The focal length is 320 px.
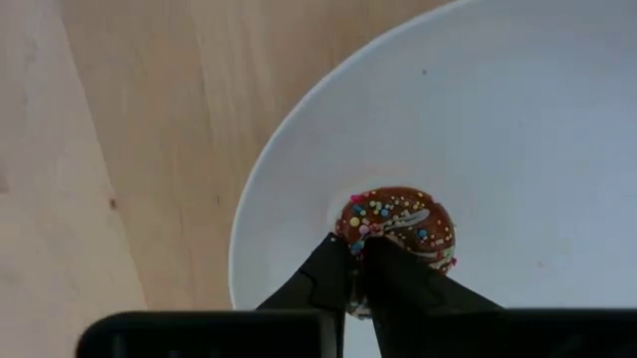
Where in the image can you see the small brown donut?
[399, 224]

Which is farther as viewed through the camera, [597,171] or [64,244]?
[64,244]

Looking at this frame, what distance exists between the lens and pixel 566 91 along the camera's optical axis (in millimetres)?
91

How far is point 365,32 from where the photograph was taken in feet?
0.332

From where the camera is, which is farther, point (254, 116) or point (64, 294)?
point (64, 294)

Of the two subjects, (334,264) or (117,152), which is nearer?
(334,264)

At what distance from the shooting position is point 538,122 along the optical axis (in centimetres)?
9.5

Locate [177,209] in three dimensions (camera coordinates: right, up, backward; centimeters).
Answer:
(-5.8, -1.1, -13.0)

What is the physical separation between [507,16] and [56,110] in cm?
15.1

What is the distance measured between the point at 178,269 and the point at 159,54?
0.089 metres

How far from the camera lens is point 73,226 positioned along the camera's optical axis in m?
0.137

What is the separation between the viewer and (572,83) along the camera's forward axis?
0.295 feet

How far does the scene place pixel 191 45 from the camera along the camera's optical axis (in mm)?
106

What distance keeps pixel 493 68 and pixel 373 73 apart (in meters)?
0.033

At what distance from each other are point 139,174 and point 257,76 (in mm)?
62

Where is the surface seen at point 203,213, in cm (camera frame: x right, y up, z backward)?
(-4.8, -1.3, -13.0)

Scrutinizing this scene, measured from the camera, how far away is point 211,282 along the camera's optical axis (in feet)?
0.471

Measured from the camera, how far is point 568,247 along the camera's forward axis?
110 millimetres
